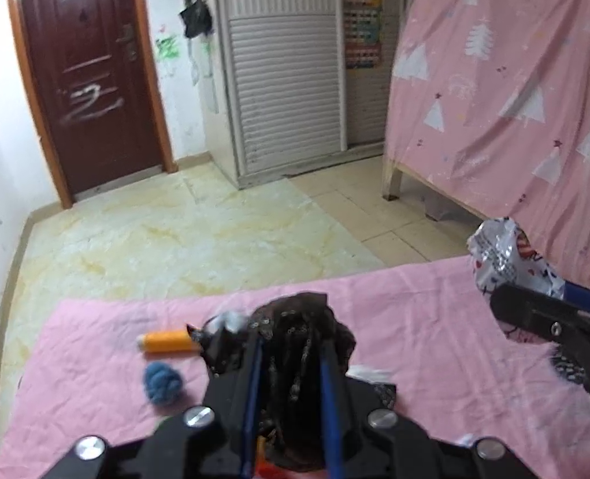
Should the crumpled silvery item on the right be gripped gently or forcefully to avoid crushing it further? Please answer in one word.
Gently
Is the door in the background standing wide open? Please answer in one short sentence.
No, the door is closed.
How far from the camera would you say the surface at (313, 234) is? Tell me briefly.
174.5 centimetres from the camera.
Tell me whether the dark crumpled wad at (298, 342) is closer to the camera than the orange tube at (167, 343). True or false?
True
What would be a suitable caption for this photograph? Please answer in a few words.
Gripper above assorted items on pink cloth
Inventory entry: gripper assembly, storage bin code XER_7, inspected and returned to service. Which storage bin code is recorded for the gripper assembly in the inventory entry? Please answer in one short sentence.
The recorded storage bin code is XER_7.
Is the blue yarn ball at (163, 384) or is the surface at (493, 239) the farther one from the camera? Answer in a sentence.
The blue yarn ball at (163, 384) is more distant.
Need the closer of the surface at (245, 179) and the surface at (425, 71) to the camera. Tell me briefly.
the surface at (425, 71)
